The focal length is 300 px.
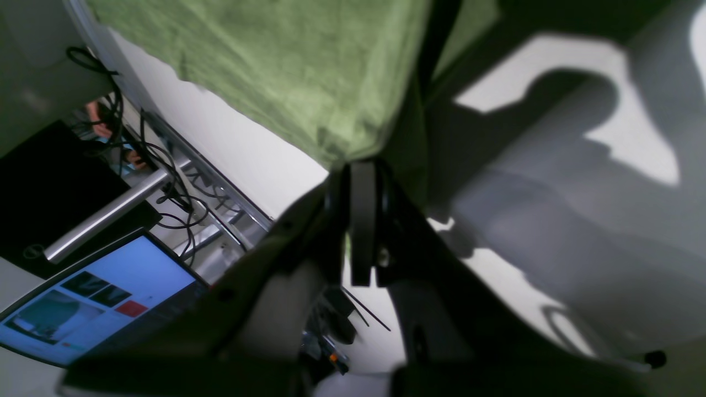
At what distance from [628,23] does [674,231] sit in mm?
63

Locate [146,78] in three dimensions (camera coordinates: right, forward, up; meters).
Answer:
(-0.287, 0.402, 0.167)

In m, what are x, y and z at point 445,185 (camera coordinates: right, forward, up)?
(0.042, 0.144, 0.008)

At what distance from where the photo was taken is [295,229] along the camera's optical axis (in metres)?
0.08

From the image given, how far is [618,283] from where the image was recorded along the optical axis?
0.12m

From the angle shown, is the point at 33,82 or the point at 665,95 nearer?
the point at 665,95

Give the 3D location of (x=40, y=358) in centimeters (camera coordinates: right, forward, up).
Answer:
(-82.1, 75.1, -40.4)

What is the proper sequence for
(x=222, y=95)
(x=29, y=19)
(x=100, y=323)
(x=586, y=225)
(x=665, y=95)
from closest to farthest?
(x=665, y=95) < (x=586, y=225) < (x=222, y=95) < (x=29, y=19) < (x=100, y=323)

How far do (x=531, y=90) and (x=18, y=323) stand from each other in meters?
1.03

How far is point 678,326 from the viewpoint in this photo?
0.360 feet

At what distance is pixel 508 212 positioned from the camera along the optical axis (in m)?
0.13

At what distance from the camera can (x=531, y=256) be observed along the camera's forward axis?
0.14 m

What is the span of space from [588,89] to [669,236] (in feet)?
0.18

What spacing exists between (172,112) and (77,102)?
302 mm

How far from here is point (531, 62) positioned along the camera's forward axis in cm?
8.2

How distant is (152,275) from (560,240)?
999 mm

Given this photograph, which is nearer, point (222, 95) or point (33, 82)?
point (222, 95)

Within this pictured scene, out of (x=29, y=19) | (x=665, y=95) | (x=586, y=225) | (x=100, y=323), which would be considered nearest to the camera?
(x=665, y=95)

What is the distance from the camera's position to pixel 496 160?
11.3cm

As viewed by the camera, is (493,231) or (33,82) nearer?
(493,231)

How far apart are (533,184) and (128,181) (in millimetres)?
1418

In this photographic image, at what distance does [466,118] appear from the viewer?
0.11 m

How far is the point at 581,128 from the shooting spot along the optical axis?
0.279 ft
